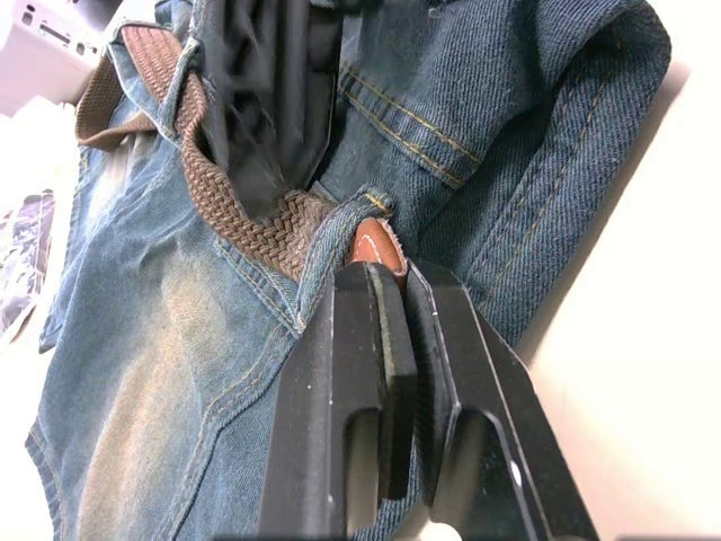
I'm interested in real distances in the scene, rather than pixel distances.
Let me check the distance from pixel (434, 168) to pixel (185, 54).
16.4 cm or so.
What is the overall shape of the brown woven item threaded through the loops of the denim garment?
A long, flat strip
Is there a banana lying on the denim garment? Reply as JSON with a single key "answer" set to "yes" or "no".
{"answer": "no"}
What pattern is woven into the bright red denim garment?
The denim is blue, not red.
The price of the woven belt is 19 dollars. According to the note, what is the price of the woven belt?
The woven belt costs 19 dollars.
Let me check the distance from the braided belt at (254, 230) to pixel (321, 179).
I'd say 2.8 cm.
